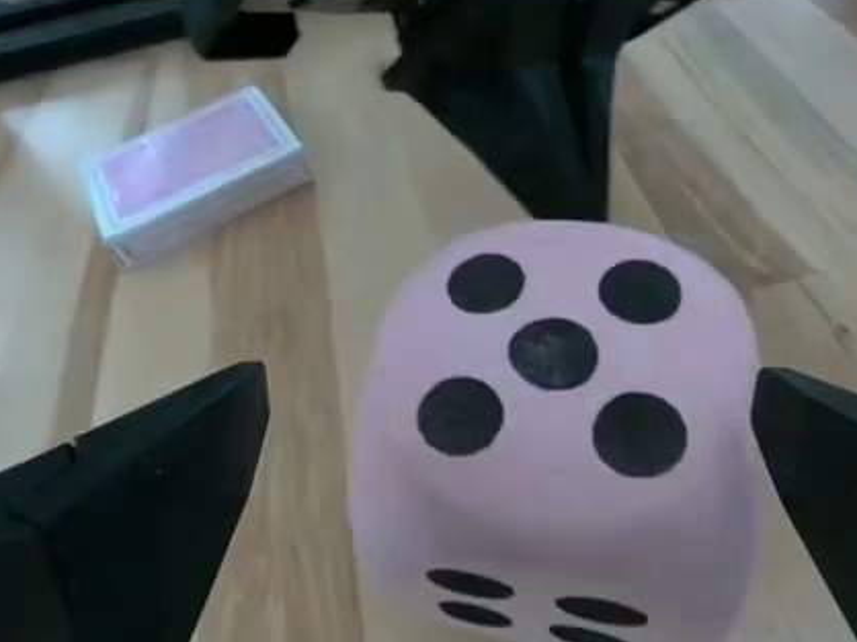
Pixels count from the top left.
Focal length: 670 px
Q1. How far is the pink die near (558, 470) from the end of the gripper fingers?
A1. The gap is 2.1 centimetres.

